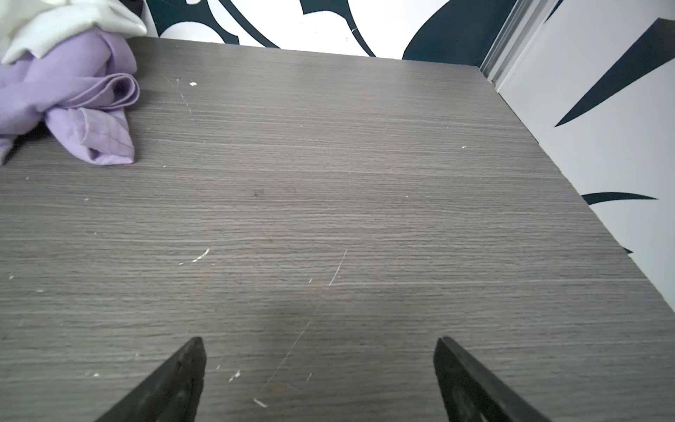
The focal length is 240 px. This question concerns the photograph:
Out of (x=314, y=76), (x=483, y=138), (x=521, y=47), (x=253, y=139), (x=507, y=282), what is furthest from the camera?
(x=521, y=47)

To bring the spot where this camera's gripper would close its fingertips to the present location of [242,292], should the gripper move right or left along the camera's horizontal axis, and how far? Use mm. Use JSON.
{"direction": "left", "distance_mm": 50}

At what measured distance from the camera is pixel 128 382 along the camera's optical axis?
0.392ft

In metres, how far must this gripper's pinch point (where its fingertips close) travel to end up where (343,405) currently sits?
0.05

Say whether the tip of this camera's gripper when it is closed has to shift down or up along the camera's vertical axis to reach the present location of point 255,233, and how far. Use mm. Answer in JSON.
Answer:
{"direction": "up", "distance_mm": 37}

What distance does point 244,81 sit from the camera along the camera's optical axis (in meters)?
0.29

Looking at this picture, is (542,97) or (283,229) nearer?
(283,229)

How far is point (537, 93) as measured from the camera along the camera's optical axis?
1.141 feet

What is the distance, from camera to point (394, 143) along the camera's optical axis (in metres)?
0.25

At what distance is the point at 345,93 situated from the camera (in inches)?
11.79

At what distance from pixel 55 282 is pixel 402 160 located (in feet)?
0.90

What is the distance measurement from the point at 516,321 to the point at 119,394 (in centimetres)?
23.1

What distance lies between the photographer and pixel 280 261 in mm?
163

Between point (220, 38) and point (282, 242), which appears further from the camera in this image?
point (220, 38)

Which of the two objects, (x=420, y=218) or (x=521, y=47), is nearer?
(x=420, y=218)

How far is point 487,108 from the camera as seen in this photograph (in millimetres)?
308

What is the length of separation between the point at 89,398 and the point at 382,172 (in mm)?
236

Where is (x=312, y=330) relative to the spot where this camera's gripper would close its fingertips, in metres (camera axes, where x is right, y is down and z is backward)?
(-0.005, 0.015, -0.046)

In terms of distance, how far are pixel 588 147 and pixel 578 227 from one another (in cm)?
14.7

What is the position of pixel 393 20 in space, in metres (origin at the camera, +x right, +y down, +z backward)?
(0.106, -0.274, -0.359)

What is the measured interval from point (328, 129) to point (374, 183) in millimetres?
81

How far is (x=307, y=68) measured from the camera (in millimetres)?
324

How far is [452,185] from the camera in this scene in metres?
0.22

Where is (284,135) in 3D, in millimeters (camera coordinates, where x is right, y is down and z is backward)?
(-40, -74, -241)

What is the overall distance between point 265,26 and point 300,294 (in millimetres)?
384

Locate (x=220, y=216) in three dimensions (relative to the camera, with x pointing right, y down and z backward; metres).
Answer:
(-0.078, 0.002, -0.179)

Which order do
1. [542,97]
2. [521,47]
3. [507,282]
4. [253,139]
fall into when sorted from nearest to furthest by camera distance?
[507,282], [253,139], [542,97], [521,47]
